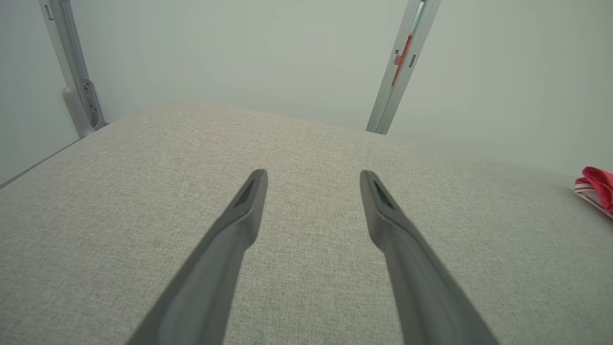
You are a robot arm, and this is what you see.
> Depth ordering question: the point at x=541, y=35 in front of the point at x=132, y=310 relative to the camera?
no
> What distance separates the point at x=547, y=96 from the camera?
0.689 metres
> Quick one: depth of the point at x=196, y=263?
0.063 metres
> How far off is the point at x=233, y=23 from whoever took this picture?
0.668 metres
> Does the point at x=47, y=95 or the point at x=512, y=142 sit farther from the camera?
the point at x=512, y=142
